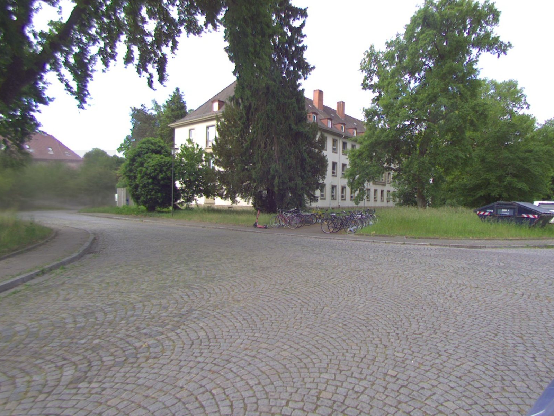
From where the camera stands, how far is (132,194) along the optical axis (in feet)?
103

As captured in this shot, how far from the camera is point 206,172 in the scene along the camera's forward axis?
31.6m

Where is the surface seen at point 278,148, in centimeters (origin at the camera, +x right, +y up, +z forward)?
(17, 439, 2618)

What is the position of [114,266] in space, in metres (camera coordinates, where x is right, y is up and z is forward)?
(-3.79, -1.32, 8.24)

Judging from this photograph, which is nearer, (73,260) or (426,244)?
(73,260)

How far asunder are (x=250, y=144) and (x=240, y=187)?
3257mm

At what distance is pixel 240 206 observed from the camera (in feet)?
135

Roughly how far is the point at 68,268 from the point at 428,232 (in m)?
14.1

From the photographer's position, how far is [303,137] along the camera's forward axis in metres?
25.4

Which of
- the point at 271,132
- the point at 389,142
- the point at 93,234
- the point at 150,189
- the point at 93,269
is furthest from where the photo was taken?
the point at 389,142

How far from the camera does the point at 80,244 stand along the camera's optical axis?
37.9 ft

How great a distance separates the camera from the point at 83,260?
9262 mm

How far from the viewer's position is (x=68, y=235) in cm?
1420

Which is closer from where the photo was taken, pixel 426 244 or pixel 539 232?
pixel 426 244

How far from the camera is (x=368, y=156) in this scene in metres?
40.7

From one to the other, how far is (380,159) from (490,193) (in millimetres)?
19758

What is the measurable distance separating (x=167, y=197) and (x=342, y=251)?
2355cm

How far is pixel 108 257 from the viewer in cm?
957

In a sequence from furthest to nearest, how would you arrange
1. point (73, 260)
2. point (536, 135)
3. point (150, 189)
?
point (536, 135) > point (150, 189) > point (73, 260)

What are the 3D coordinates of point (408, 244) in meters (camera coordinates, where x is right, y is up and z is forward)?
(5.08, -1.35, 13.07)

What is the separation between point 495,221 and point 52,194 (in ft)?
221

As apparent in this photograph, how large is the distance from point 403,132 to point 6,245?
31.5 meters

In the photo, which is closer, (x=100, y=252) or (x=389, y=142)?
(x=100, y=252)
